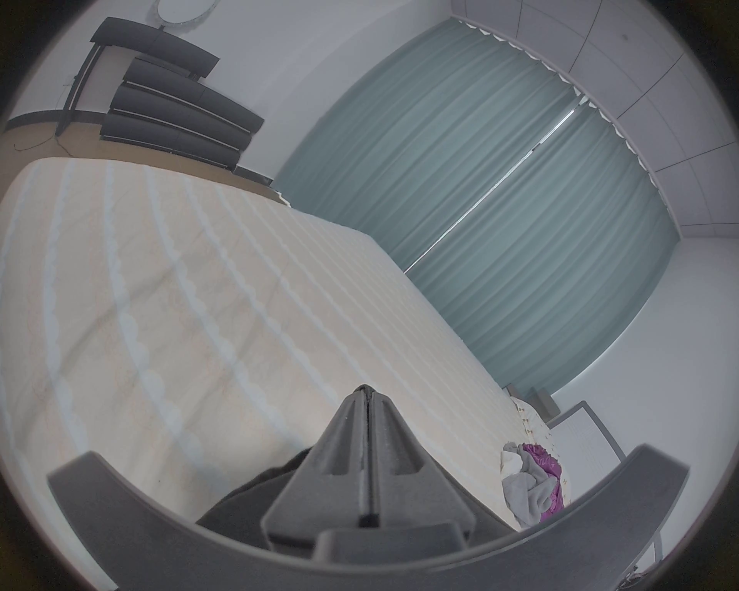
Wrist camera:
Prompt: From the camera's point of view, is the point at x=240, y=279 more than 0.5 m away? Return a boolean.
Response: False

Prompt: camera-to-point at x=266, y=151 minus camera-to-point at x=278, y=443?
Response: Approximately 1.393 m.

Prompt: Tell me the distance from the viewpoint to the point at x=342, y=451.
Response: Approximately 0.055 m.

